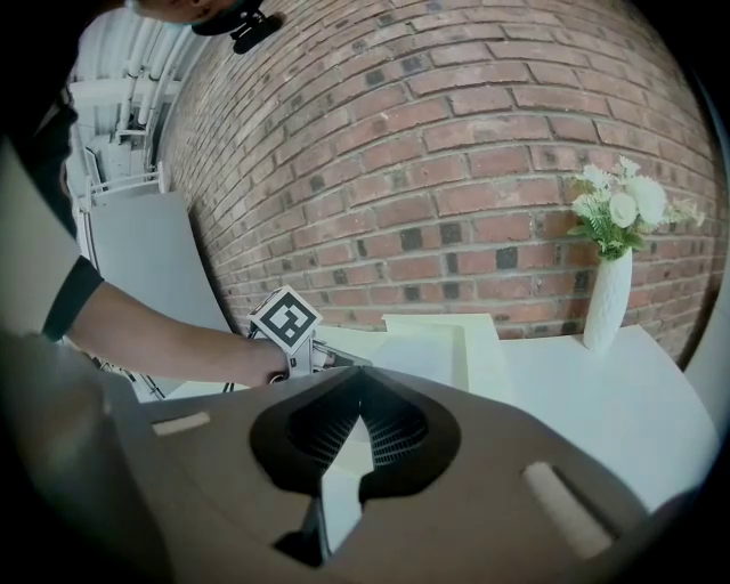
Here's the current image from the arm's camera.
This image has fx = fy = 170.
Relative to the camera, pixel (349, 187) sits at a depth of 33.9 centimeters.
From where the picture was taken, pixel (464, 381) is about 22.1 centimeters away.
Comparing pixel (446, 288) with pixel (241, 285), the nearer to the camera is pixel (446, 288).
The distance between the camera and pixel (330, 137) comes out to 30.6 centimeters.
Of pixel (375, 178) and pixel (243, 179), the lower depth value goes to pixel (375, 178).
